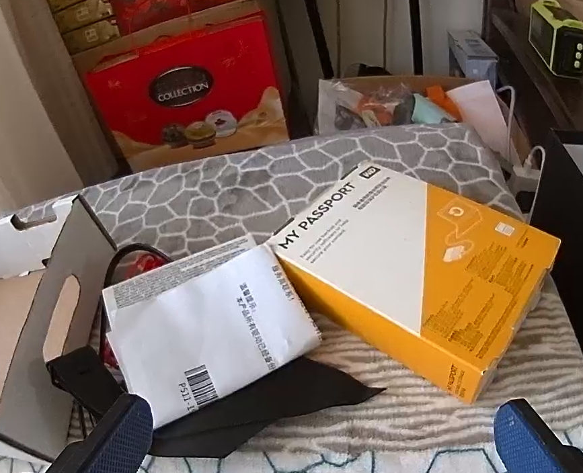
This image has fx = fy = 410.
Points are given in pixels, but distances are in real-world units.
Q: Tell me the distance between pixel (x=115, y=291) and pixel (x=373, y=60).
A: 98.9cm.
Q: Pixel (x=206, y=111) to pixel (x=341, y=152), how far?
A: 41.9cm.
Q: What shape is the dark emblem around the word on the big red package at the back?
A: It is an oval.
Q: What distance is there between pixel (x=443, y=225) and the spot at (x=214, y=329)?
A: 14.1cm.
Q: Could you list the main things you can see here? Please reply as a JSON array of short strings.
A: ["yellow and white My Passport box", "white packet with printed text and a barcode", "open cardboard box", "flat black item", "red package marked Collection", "clear plastic bag", "patterned fabric cover", "green and black device", "two dark rounded gripper tips"]
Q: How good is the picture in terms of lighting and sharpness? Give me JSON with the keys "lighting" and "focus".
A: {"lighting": "bright enough to see the objects clearly, with darker areas in the background", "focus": "fairly clear, with large print readable but small text hard to make out"}
